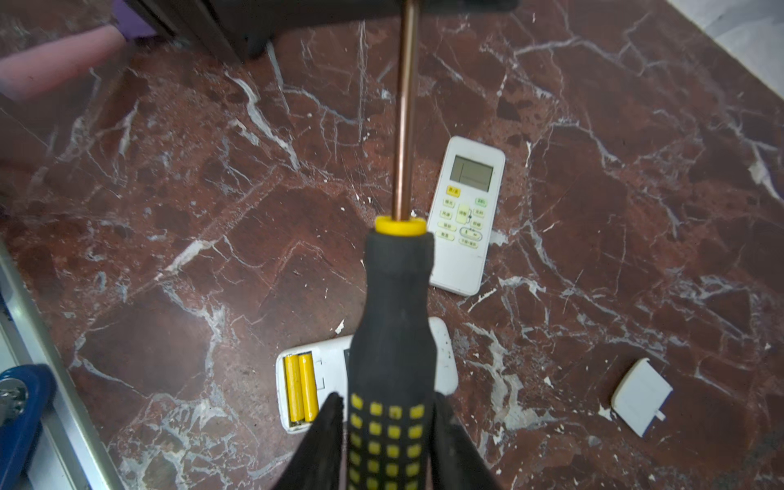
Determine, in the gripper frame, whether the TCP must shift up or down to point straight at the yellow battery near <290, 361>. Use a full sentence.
In gripper coordinates, pointing straight at the yellow battery near <290, 361> requires the gripper to move down.
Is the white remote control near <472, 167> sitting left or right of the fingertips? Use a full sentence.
Aligning the TCP with the white remote control near <472, 167> requires a shift to the right.
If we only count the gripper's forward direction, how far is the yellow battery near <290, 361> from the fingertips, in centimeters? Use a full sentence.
The yellow battery near <290, 361> lies ahead of the gripper tips, along the gripper axis, by 8.7 cm.
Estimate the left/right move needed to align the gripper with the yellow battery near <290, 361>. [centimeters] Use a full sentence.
The left-right offset of the yellow battery near <290, 361> with respect to the end effector is 6.6 cm left.
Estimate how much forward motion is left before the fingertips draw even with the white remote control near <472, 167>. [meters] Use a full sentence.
The approach-axis offset between the TCP and the white remote control near <472, 167> is 0.192 m.
